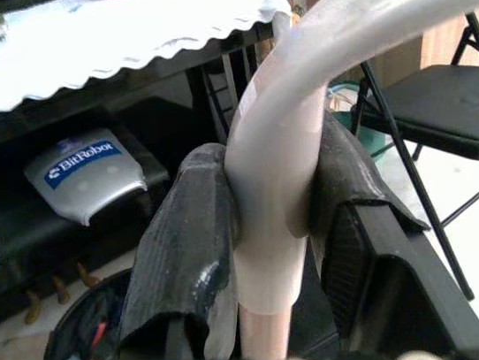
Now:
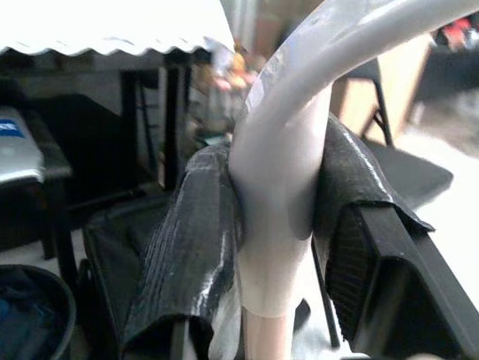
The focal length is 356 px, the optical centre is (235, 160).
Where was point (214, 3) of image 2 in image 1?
out of view
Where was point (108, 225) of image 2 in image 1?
hidden
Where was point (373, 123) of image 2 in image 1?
[465, 46]
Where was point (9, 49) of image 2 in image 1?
[91, 78]
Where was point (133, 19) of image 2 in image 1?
[187, 15]
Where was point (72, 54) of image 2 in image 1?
[141, 67]
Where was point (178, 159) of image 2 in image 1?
hidden
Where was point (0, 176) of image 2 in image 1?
[112, 193]
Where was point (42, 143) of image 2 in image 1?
[137, 155]
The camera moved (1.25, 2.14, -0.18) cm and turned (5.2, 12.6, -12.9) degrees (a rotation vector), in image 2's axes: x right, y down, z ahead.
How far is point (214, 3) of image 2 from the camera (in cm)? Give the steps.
In image 1: out of view, so can't triangulate
Estimated depth ≈ 73.3 cm
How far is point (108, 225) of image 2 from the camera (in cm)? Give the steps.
In image 1: hidden, so can't triangulate
Estimated depth ≈ 84.8 cm
